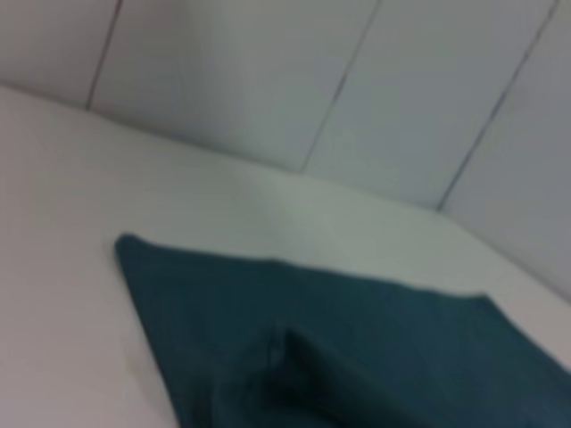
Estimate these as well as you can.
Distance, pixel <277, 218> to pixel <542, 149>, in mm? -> 602 mm
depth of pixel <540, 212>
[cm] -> 101.9 cm
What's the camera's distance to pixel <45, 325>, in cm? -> 35.9 cm
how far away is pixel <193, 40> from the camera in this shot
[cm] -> 84.3 cm
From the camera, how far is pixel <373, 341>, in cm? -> 51.1 cm
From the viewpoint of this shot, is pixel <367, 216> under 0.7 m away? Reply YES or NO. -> NO
